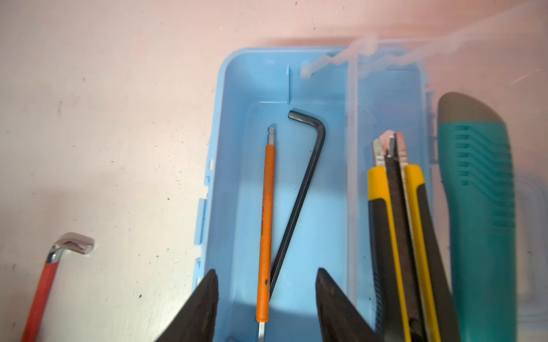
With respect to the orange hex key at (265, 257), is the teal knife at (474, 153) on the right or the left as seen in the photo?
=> Right.
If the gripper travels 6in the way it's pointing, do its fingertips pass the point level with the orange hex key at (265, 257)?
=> Yep.
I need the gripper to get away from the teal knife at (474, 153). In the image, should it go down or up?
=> Down.
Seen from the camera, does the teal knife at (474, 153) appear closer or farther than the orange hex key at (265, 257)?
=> Closer.
